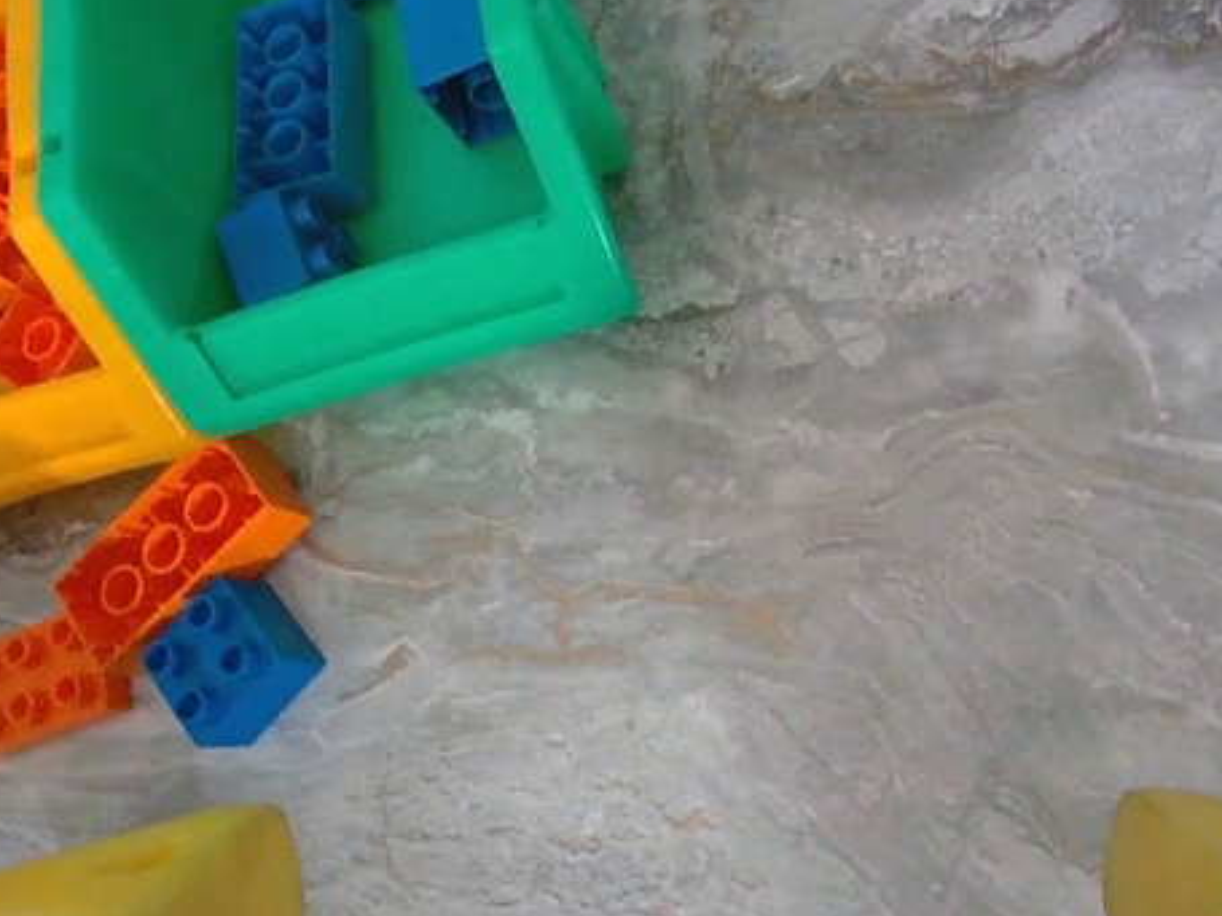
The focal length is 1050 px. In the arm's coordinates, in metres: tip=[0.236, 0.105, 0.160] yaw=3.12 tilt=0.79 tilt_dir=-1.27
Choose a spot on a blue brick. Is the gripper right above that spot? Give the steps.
Blue brick: pixel (232, 664)
Where the gripper would land: (911, 797)
Offset right in the picture ≈ -0.163 m
Offset up in the picture ≈ 0.034 m
Picture right, in the arm's axes = (cos(yaw), sin(yaw)) = (cos(3.12), sin(3.12)) = (-1.000, 0.022)
Picture up, in the arm's axes = (-sin(yaw), cos(yaw)) = (-0.022, -1.000)
Move = offset right · picture right + offset up · picture up = -0.163 · (-1.000, 0.022) + 0.034 · (-0.022, -1.000) = (0.162, -0.038) m
New position = tip + move = (0.236, 0.105) + (0.162, -0.038) = (0.398, 0.067) m
Length of the move = √(0.162² + (-0.038)²) = 0.166 m
Lined up (within 0.02 m)? 0.166 ≥ 0.02, so no
